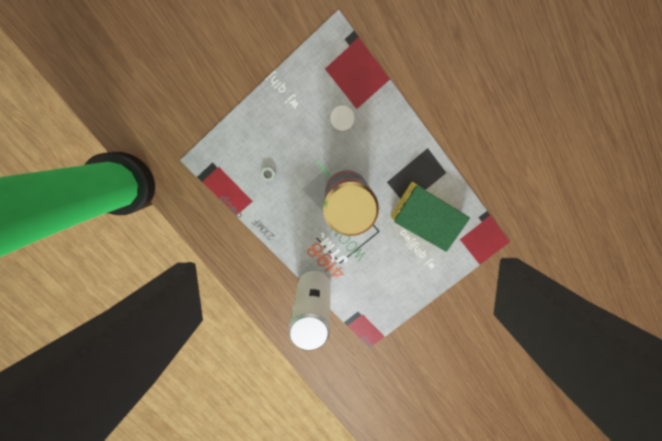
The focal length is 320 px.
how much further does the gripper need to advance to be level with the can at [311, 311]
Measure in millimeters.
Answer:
~264 millimeters.
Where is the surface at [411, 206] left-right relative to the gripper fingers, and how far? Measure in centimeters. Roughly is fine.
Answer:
Right 10 centimeters.
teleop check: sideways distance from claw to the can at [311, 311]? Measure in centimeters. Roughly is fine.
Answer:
Left 4 centimeters.
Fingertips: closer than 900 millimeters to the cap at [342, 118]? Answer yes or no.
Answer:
Yes.
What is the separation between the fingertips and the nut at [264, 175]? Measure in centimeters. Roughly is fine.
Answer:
~39 centimeters.
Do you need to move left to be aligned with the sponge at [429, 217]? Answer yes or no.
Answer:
No.
